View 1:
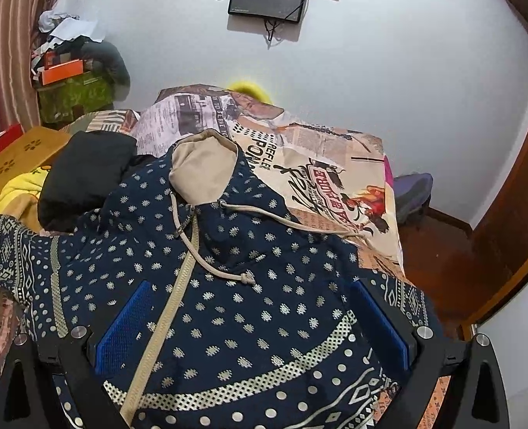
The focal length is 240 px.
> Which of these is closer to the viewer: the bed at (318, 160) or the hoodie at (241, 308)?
The hoodie
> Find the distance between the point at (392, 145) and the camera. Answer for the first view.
136 centimeters
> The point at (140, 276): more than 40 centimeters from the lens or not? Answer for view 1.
No
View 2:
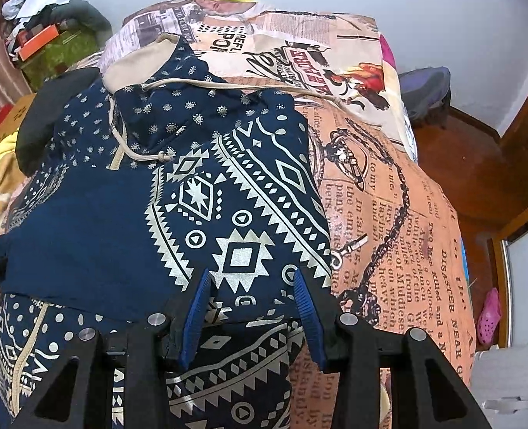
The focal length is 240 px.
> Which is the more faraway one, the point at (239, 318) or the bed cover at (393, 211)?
The bed cover at (393, 211)
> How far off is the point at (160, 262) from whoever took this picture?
14 centimeters
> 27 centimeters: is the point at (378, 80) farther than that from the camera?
Yes
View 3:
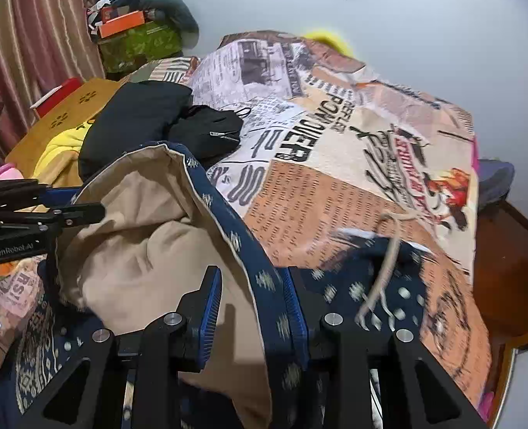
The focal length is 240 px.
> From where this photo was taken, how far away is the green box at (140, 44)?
104 centimeters
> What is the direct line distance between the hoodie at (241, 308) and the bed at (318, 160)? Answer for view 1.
50 centimeters
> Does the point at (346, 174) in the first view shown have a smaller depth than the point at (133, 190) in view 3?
No
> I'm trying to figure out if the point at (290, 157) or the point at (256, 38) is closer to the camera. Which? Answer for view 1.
The point at (290, 157)
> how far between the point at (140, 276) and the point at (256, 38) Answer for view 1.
137 centimeters
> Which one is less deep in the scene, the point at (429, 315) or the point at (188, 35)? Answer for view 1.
The point at (429, 315)
